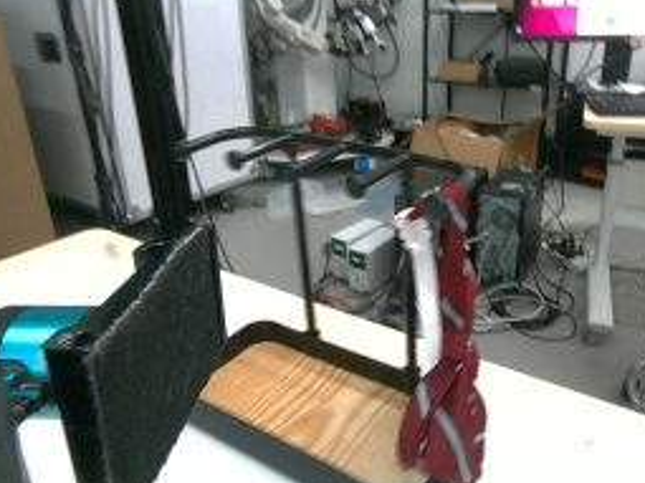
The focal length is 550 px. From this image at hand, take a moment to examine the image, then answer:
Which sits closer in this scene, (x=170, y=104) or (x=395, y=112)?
(x=170, y=104)

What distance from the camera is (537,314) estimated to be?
1621mm

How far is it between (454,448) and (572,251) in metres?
1.843

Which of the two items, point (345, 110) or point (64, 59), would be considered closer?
point (64, 59)

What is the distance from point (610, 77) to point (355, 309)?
1043 mm

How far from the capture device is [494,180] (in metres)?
1.790

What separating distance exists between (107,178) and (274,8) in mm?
1568

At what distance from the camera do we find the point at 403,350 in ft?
1.601

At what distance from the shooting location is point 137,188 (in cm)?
198.7

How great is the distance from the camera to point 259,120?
2.904 m

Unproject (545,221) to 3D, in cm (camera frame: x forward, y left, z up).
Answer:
(221.1, -93.0, 8.4)

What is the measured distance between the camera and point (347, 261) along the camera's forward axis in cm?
181.7

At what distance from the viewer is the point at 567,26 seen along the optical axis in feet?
4.743

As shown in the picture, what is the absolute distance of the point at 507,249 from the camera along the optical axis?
1709mm

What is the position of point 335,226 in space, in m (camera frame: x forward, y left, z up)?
(2.390, -0.060, 0.066)

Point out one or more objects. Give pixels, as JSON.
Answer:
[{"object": "tray", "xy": [276, 433]}, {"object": "tie", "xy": [448, 367]}]

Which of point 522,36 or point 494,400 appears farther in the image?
point 522,36

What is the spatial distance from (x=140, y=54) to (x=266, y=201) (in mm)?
1393
